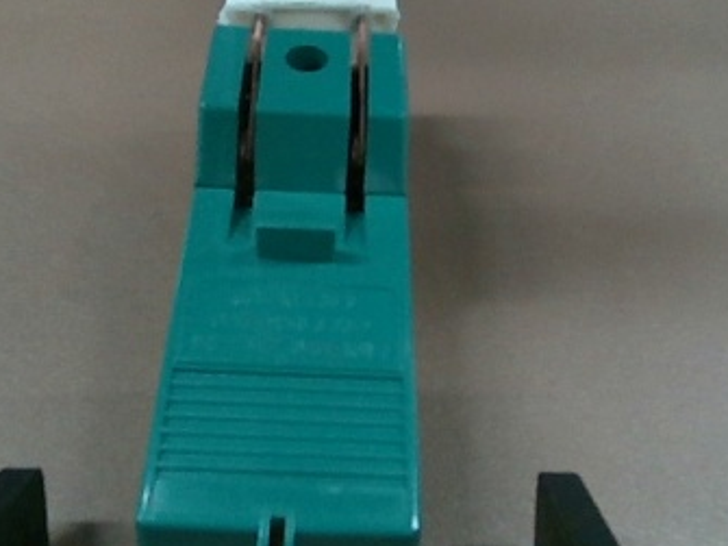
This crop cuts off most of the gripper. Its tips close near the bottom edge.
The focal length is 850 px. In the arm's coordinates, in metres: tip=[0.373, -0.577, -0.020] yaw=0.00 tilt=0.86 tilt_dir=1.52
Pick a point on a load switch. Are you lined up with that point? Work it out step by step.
Load switch: pixel (287, 325)
Going straight down, the gripper lands at: (292, 521)
Offset right in the image ~ -0.002 m
Offset up in the image ~ 0.019 m
Image right, in the arm's axes = (cos(yaw), sin(yaw)) = (cos(0.00), sin(0.00)) = (1.000, 0.000)
Image up, in the arm's axes = (-sin(yaw), cos(yaw)) = (0.000, 1.000)
Move = offset right * image right + offset up * image up = -0.002 * (1.000, 0.000) + 0.019 * (0.000, 1.000) = (-0.002, 0.019) m
Goal = tip + move = (0.373, -0.577) + (-0.002, 0.019) = (0.371, -0.558) m
Length of the move = sqrt((-0.002)**2 + 0.019**2) = 0.019 m
Lined up (within 0.02 m)? 0.019 < 0.02, so yes
